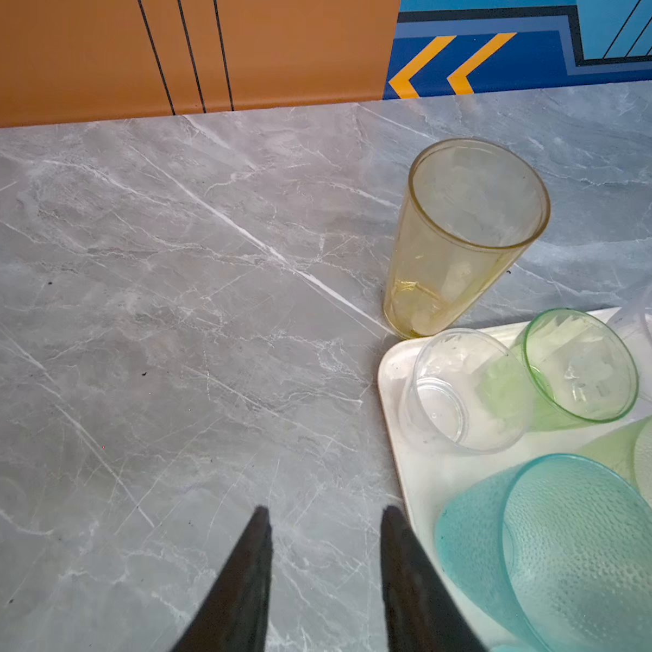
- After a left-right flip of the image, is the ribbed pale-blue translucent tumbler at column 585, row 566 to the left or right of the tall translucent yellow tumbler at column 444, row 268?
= left
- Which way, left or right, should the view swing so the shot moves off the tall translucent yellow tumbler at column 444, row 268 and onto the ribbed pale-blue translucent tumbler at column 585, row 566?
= right
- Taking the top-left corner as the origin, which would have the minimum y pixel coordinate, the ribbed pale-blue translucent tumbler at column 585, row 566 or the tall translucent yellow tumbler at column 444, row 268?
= the tall translucent yellow tumbler
